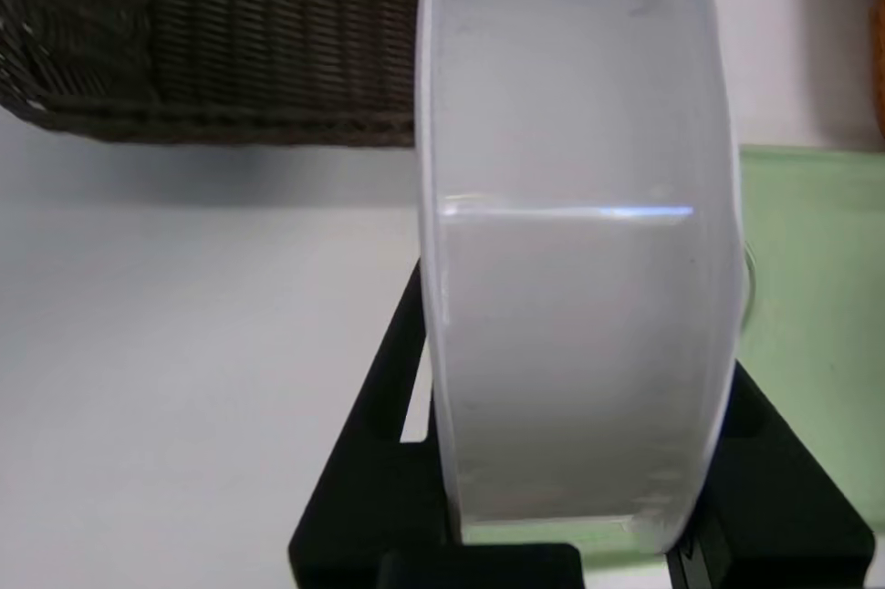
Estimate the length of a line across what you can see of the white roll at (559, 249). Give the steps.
Physical size: about 3.8 cm
Endpoints: (424, 254), (742, 243)
Apparent size = sqrt((742 - 424)^2 + (254 - 243)^2) = 318 px
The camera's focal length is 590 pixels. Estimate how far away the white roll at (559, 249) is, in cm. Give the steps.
Depth = focal length * physical size / apparent size = 590 * 3.8 / 318 = 7.1 cm
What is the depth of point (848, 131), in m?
0.43
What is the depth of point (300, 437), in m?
0.34
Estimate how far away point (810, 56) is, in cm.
43.7
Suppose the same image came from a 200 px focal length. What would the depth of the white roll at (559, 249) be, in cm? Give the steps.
Depth = focal length * physical size / apparent size = 200 * 3.8 / 318 = 2.4 cm
